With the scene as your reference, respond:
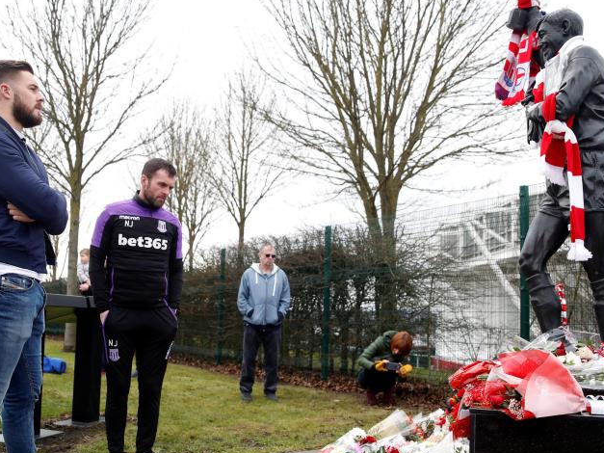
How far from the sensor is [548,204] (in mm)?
3611

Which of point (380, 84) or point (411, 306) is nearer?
point (411, 306)

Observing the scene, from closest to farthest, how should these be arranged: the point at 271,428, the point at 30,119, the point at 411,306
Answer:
the point at 30,119, the point at 271,428, the point at 411,306

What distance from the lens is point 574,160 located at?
333cm

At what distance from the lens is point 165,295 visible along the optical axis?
3.74m

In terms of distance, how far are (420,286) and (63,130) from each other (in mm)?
8974

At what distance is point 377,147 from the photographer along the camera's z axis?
37.6ft

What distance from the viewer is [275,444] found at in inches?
182

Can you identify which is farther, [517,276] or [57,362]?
[57,362]

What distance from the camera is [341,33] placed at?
37.3 feet

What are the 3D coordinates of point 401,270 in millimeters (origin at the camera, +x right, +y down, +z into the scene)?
(1423, 634, 8185)

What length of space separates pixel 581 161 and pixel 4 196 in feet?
10.3

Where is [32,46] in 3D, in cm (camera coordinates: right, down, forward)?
(-581, -386, 1230)

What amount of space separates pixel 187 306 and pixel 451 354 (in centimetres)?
733

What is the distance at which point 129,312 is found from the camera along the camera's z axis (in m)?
3.59

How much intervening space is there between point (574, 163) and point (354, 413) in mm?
3924

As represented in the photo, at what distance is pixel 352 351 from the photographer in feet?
29.2

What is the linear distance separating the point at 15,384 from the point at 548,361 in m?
2.62

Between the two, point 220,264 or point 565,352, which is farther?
point 220,264

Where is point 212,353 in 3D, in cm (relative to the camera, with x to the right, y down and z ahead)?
(-193, 274, 1213)

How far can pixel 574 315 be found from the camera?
591 cm

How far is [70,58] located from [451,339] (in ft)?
33.2

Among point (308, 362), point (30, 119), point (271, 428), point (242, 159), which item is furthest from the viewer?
point (242, 159)
